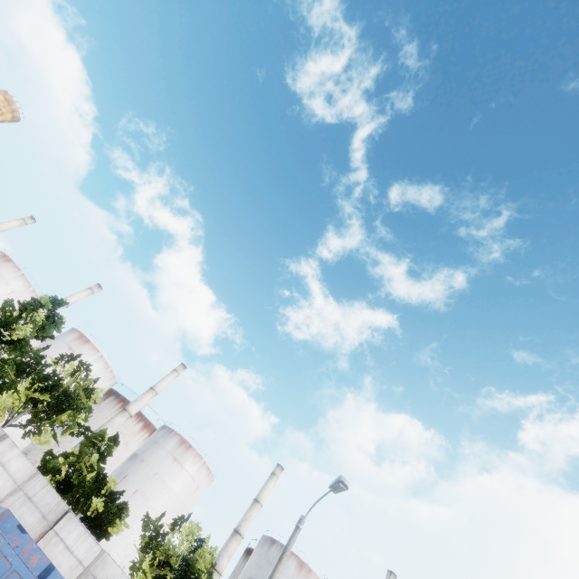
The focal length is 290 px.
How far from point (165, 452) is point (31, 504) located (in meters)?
32.0

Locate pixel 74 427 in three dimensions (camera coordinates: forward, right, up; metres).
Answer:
(20.83, -15.46, -9.93)

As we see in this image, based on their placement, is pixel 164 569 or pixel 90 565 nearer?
pixel 90 565

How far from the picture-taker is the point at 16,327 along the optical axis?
22.6m

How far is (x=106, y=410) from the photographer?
3066 inches

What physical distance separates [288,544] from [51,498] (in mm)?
14424

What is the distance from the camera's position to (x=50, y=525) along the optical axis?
1565 centimetres

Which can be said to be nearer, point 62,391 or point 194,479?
point 62,391

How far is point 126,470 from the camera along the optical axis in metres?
42.7

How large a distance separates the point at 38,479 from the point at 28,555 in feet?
14.8

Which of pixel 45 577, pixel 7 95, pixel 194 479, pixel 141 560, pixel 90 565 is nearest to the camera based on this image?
pixel 45 577

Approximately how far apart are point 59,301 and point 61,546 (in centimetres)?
1839

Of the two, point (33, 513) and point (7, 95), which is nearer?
point (33, 513)

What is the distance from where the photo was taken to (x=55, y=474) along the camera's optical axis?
21.4 metres

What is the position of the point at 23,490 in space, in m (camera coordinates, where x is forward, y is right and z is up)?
(16.05, -14.72, -11.16)

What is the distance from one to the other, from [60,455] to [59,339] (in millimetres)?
33666

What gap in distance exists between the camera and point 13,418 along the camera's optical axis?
74.4ft

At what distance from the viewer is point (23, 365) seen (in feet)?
75.2

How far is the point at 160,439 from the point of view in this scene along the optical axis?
46.5 metres

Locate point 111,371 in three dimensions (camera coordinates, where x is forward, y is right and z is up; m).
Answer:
(51.19, -31.43, -14.48)

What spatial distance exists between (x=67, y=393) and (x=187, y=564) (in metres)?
15.0

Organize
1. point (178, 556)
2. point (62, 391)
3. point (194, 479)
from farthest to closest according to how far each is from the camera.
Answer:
point (194, 479) → point (62, 391) → point (178, 556)

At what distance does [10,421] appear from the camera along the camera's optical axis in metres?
20.8
